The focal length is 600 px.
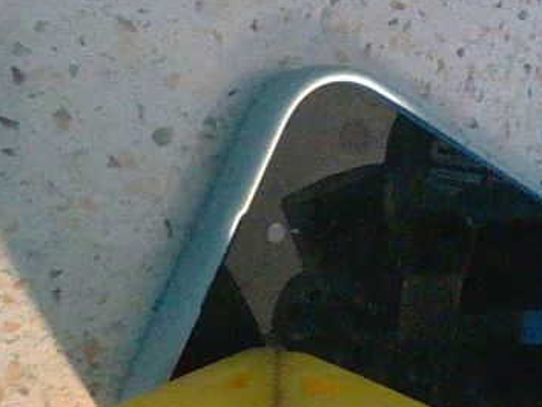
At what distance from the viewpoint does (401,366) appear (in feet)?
0.364

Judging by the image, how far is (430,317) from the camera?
11.3 cm

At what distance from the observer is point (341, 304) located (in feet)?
0.337

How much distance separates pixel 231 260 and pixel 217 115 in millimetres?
24

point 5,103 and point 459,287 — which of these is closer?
point 5,103

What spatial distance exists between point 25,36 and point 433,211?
2.90 inches

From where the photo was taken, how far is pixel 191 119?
0.313ft

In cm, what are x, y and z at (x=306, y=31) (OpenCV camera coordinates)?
(0.6, -3.0, 10.4)

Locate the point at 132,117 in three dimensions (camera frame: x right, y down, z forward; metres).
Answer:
(-0.021, -0.013, 0.091)

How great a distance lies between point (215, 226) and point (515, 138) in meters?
0.079

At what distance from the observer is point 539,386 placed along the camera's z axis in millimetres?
131

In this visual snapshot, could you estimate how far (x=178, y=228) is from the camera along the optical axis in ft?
0.318

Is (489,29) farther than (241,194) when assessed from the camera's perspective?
Yes

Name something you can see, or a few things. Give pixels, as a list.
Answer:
- glass (467, 260)

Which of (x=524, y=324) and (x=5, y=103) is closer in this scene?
(x=5, y=103)

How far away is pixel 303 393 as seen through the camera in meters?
0.077

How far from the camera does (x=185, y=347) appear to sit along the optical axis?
9.1 centimetres

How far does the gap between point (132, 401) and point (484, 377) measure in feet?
0.253
